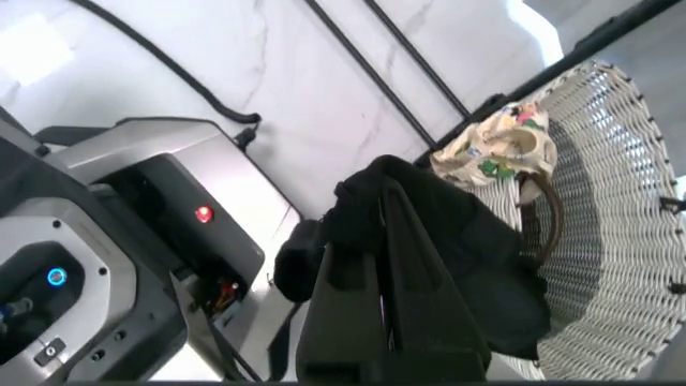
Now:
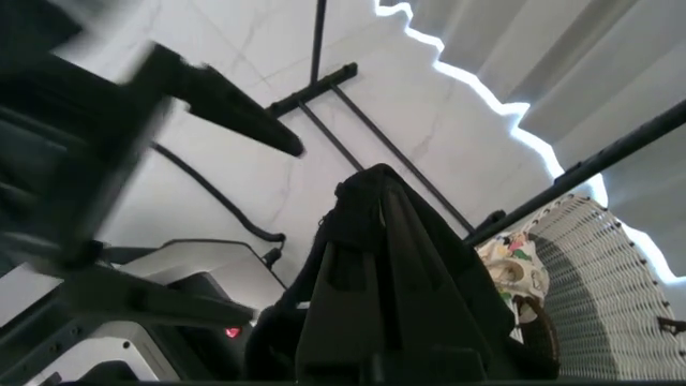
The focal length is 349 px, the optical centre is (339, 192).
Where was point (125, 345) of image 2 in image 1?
[56, 224]
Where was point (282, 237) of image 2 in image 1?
[256, 118]
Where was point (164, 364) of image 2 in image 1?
[109, 245]
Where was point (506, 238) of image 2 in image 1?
[514, 108]
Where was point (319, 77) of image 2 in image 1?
out of view
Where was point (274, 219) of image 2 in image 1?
[248, 100]
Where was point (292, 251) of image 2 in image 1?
[268, 134]
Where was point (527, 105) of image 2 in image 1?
out of view
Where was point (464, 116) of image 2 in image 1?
out of view
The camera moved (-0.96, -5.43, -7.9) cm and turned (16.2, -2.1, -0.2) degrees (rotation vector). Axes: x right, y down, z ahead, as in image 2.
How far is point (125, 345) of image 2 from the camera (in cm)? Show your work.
Same point in image 1: (56, 224)
Lens distortion: small
Without the rotation = (56, 224) rotated by (-16.2, 2.1, 0.2) degrees = (58, 325)
Disparity in x = 58 - 125 = -67 px
Pixels from centre = 58 - 339 = -281 px
Depth = (focal length * move right - pixels from centre * move ahead) / disparity = (349 * (-0.96) - (-281) * (-7.9)) / (-67) = (-335.04 - 2219.9) / (-67) = -2554.94 / (-67) = 38.1 cm
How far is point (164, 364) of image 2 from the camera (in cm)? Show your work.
Same point in image 1: (109, 245)
Lens distortion: small
Without the rotation = (109, 245) rotated by (-16.2, 2.1, 0.2) degrees = (108, 350)
Disparity in x = 108 - 164 = -56 px
Pixels from centre = 108 - 339 = -231 px
Depth = (focal length * move right - pixels from centre * move ahead) / disparity = (349 * (-0.96) - (-231) * (-7.9)) / (-56) = (-335.04 - 1824.9) / (-56) = -2159.94 / (-56) = 38.6 cm
